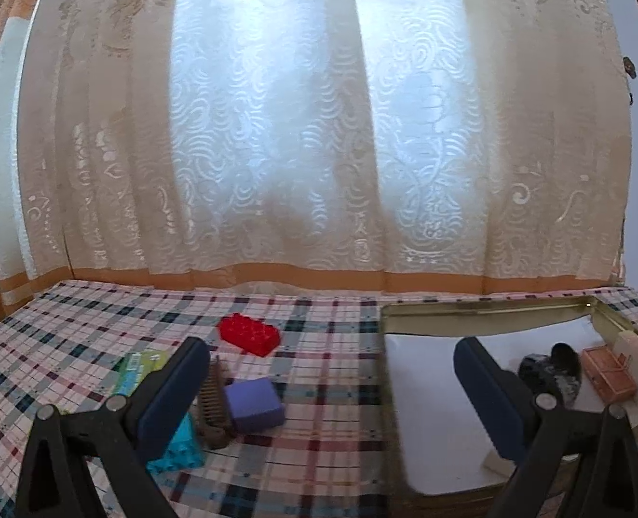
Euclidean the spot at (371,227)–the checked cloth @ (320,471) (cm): 28.5
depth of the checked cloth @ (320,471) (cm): 15.8
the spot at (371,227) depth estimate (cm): 36.9
